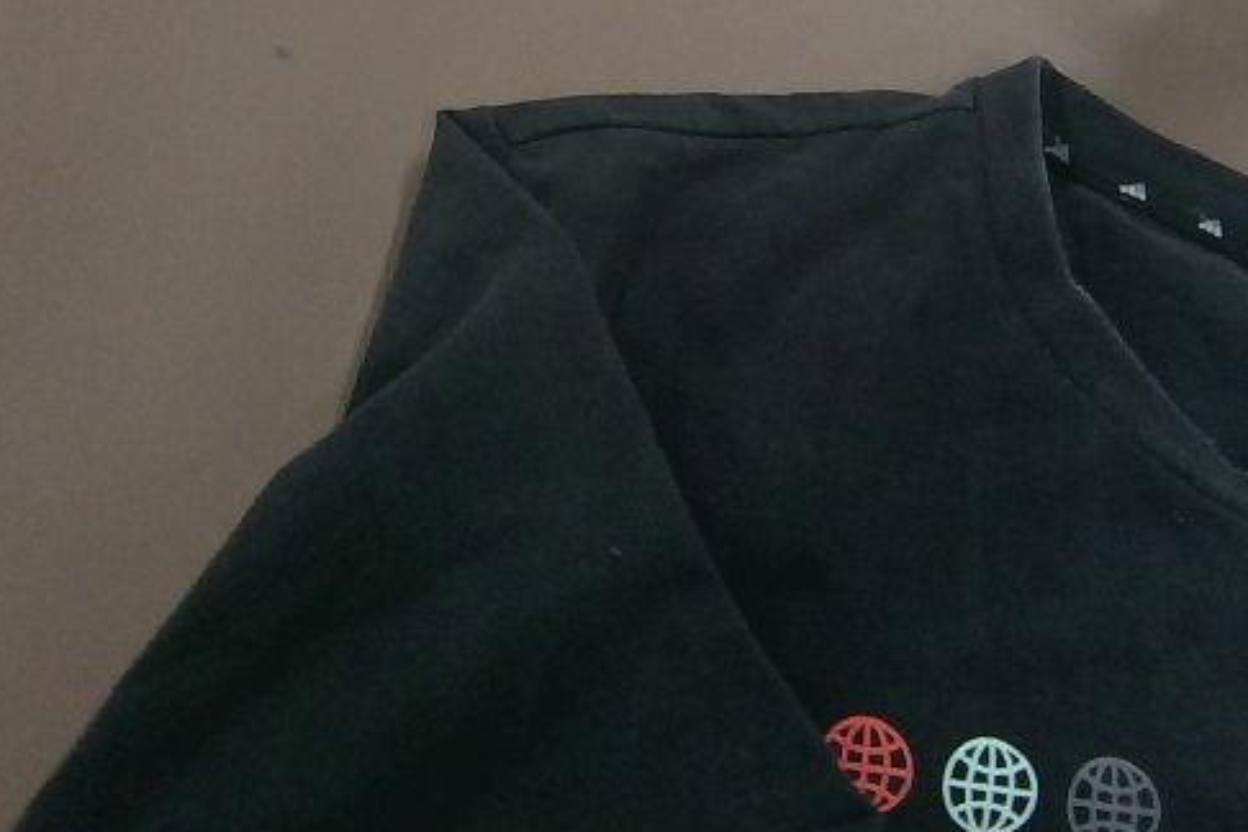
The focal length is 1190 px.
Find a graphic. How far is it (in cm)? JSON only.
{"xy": [874, 756], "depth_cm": 22.5}
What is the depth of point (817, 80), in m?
0.313
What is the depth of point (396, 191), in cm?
28.0
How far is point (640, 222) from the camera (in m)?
0.274
